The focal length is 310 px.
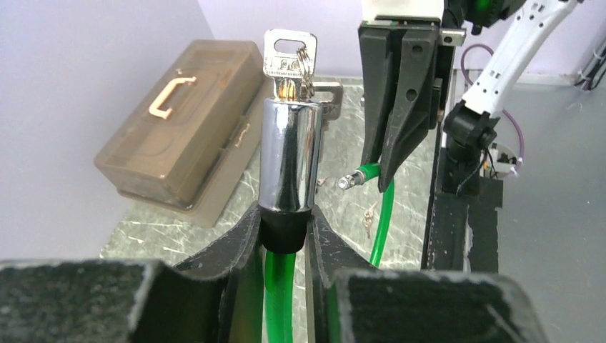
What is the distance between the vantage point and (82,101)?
25.22 inches

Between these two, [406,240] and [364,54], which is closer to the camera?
[364,54]

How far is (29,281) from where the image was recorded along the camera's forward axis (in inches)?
1.30

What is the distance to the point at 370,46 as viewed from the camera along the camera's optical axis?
23.6cm

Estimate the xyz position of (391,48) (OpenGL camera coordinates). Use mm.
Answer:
(69, 96, -236)

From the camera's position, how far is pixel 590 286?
496 millimetres

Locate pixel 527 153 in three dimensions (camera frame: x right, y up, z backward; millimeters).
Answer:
(477, 41, -647)

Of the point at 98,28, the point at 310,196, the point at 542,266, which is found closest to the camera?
the point at 310,196

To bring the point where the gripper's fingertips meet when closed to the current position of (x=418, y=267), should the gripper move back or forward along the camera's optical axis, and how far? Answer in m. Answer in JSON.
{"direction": "forward", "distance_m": 0.419}

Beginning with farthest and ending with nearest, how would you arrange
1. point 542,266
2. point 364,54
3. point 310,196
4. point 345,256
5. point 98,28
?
point 98,28 > point 542,266 > point 364,54 > point 310,196 > point 345,256

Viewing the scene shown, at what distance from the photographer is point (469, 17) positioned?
12.01 inches

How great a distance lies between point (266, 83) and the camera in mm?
793

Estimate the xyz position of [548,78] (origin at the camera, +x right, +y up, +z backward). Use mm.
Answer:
(601, 233, -745)

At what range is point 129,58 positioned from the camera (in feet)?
2.38

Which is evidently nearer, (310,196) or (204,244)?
(310,196)

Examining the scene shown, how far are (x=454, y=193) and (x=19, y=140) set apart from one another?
833mm

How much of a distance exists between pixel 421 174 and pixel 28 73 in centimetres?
78.4

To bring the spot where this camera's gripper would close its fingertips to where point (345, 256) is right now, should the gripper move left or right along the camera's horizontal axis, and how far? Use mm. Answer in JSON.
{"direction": "right", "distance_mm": 18}

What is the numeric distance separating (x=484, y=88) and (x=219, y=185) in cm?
54.7

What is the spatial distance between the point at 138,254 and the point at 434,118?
2.285ft

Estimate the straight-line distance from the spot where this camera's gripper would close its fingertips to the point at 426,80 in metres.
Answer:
0.16

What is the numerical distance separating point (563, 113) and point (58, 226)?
112.4 centimetres

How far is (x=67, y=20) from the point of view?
59.0 centimetres

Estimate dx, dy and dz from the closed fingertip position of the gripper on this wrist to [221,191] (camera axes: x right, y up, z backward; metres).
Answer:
(-0.176, -0.024, -0.543)

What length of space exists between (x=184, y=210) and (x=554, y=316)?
0.66m

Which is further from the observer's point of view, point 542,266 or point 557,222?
point 557,222

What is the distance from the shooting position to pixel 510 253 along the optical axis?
546 mm
